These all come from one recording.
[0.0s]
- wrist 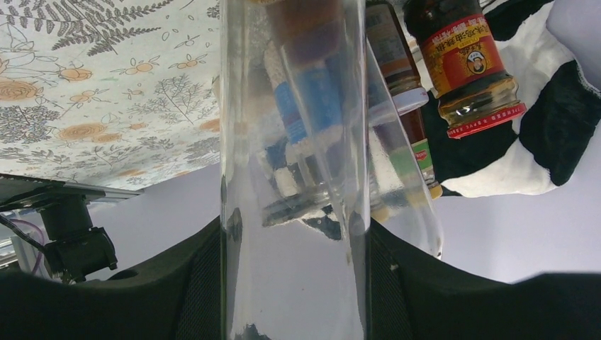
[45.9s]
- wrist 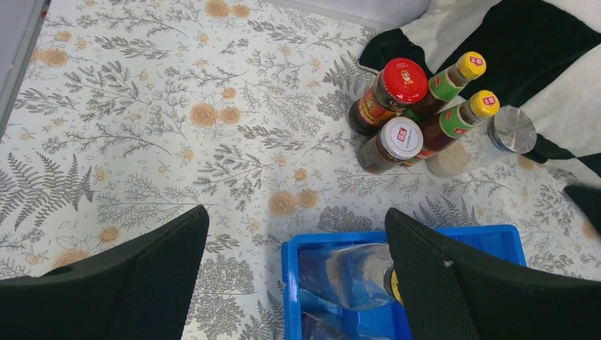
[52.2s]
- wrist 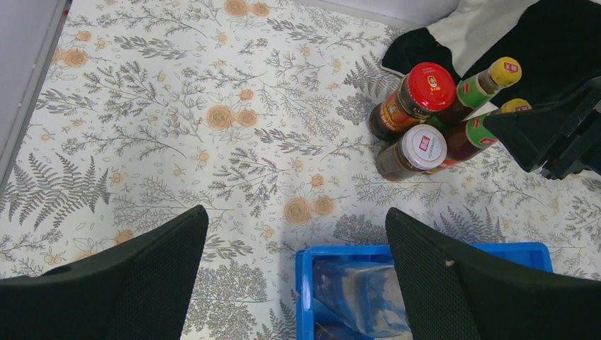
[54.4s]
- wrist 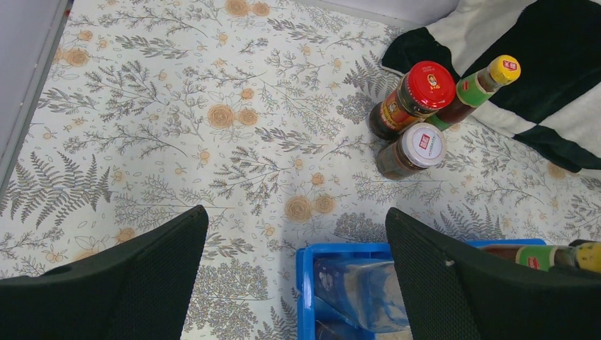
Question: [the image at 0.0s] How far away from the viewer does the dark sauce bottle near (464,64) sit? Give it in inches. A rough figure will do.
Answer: 10 inches

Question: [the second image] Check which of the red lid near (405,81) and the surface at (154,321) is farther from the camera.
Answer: the red lid near (405,81)

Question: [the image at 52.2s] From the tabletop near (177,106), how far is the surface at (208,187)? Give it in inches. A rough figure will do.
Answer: 5 inches

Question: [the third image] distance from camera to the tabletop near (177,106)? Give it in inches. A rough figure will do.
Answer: 18 inches

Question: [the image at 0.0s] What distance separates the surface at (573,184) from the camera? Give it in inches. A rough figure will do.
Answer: 20 inches

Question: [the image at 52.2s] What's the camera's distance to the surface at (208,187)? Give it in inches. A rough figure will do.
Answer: 17 inches

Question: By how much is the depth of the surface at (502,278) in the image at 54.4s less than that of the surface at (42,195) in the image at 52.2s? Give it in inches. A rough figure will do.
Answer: 13 inches

